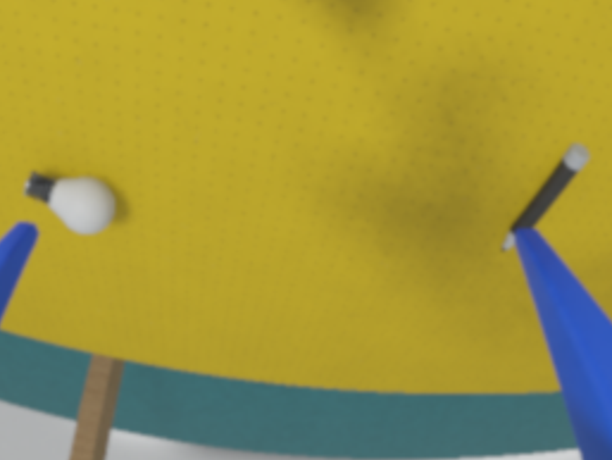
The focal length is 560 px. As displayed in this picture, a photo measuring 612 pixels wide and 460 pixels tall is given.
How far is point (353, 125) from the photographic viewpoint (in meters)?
0.414

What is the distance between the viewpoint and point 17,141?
0.445 metres

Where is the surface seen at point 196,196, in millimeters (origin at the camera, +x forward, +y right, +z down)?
(488, -97, -28)

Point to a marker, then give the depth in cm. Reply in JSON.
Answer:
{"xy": [548, 191], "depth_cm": 44.7}

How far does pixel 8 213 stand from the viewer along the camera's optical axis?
53.1cm

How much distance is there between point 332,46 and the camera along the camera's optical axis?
0.358m

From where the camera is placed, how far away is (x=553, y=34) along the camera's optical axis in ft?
1.118

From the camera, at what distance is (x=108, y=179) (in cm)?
47.7

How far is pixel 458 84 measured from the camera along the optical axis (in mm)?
379

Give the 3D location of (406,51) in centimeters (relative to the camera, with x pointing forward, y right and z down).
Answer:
(35.8, 6.8, -11.9)

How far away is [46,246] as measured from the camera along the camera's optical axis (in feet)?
1.879

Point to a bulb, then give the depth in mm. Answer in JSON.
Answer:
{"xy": [75, 201], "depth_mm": 444}
